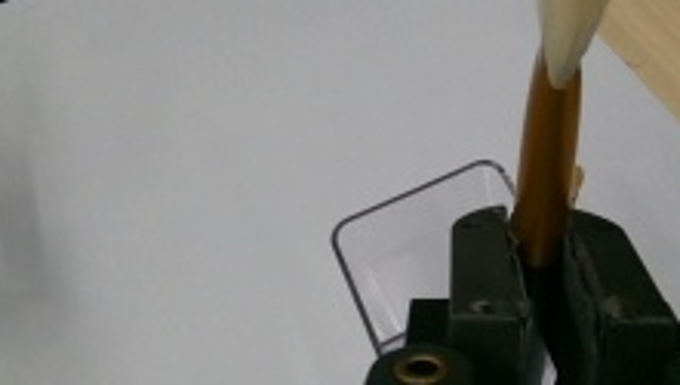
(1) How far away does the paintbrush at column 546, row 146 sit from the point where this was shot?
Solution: 3.4 inches.
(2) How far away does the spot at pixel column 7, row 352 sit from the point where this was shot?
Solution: 14.1 inches.
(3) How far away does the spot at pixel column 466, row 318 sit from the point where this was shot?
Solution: 3.0 inches.
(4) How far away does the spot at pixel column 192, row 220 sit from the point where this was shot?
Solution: 14.7 inches.
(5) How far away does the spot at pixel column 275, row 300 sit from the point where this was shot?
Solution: 13.1 inches.
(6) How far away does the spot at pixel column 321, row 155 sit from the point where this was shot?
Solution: 14.8 inches.
